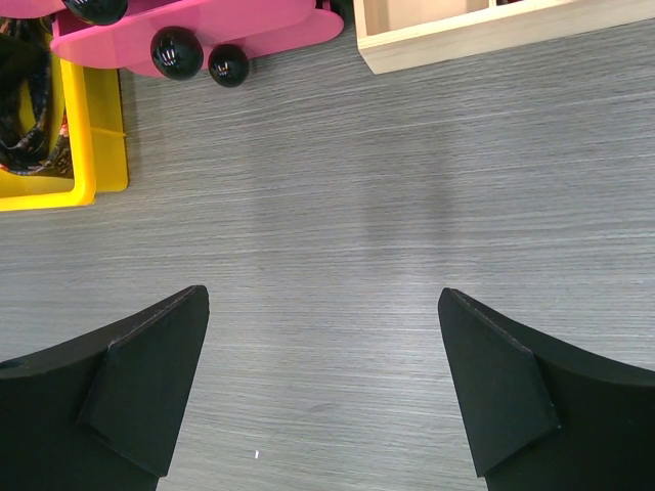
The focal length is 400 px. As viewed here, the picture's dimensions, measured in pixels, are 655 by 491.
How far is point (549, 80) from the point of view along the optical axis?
26.5 centimetres

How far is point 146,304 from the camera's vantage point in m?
0.390

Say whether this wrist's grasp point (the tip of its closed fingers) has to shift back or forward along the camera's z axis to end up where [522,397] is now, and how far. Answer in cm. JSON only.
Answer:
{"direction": "back", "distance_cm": 6.4}

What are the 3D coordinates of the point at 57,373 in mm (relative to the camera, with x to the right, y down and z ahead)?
(-46, 22, 67)

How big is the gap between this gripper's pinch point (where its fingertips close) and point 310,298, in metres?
0.187

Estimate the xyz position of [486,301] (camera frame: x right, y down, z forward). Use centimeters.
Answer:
(11.5, 4.1, 29.1)

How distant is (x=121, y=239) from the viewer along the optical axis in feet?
1.286

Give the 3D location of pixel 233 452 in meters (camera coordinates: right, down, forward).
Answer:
(-0.090, 0.195, 0.375)

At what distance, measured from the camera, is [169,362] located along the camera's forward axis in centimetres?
11.3

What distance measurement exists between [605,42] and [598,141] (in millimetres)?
62

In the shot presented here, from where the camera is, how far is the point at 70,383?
0.070 m

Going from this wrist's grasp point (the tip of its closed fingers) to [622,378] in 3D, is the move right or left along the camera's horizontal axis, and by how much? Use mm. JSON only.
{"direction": "right", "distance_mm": 49}

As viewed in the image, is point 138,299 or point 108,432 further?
point 138,299

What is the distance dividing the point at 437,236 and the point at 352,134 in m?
0.102

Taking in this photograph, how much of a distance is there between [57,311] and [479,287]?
428mm

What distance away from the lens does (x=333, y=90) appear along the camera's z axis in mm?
311

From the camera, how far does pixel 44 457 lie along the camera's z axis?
0.218 ft

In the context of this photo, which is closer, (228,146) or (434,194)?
(434,194)

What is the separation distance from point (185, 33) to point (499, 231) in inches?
9.50

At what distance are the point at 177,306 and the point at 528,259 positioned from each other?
0.245 m

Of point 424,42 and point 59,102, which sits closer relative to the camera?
point 424,42

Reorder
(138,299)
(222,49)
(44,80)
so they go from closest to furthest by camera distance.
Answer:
(222,49), (44,80), (138,299)

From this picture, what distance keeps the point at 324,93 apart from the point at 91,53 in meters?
0.162

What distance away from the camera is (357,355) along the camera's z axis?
1.070 feet

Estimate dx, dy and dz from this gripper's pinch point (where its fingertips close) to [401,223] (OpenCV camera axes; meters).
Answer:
(0.058, -0.034, 0.155)

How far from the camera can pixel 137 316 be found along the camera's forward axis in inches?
4.21

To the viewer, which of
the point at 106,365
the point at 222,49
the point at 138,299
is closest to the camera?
the point at 106,365
